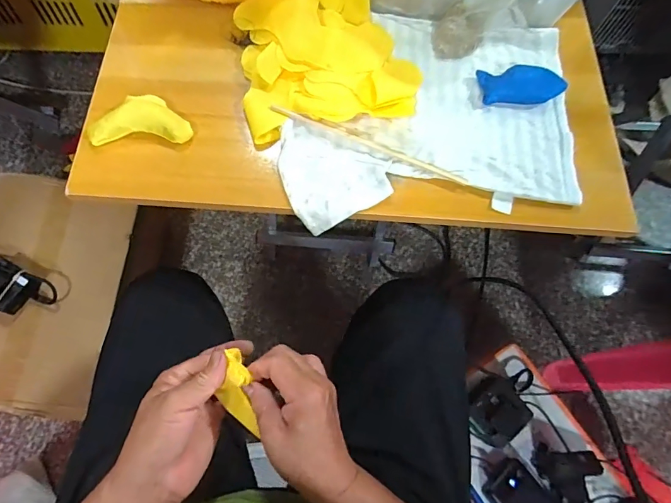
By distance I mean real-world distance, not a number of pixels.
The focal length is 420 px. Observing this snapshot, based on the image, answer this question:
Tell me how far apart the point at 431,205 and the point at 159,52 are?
370 mm

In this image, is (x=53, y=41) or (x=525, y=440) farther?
(x=53, y=41)

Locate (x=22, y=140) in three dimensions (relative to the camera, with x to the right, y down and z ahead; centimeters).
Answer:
(-79.4, -28.1, 98.7)

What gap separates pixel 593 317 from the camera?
963mm

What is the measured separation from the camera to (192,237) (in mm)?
930

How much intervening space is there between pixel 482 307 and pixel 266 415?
0.73 metres

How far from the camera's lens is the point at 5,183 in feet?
2.37

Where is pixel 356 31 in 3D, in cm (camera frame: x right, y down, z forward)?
(2.3, -26.1, 49.8)

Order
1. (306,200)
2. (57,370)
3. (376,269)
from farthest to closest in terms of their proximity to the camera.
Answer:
(376,269), (57,370), (306,200)

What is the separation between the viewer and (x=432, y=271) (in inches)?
38.20

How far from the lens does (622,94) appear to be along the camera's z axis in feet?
3.61

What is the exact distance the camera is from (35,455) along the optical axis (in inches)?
29.26

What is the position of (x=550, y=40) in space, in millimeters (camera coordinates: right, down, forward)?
(260, -257, 537)

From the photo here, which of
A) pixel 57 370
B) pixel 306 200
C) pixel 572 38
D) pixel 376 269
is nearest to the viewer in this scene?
pixel 306 200

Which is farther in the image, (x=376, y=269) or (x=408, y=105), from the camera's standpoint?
(x=376, y=269)

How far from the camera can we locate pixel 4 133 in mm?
970

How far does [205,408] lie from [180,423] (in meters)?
0.06

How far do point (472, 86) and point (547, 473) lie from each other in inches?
22.23

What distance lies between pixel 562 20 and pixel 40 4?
1128 mm

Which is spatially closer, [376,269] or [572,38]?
[572,38]

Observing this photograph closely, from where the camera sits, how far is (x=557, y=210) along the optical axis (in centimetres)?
46.7

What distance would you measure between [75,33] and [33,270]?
695mm

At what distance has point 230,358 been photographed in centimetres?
33.1
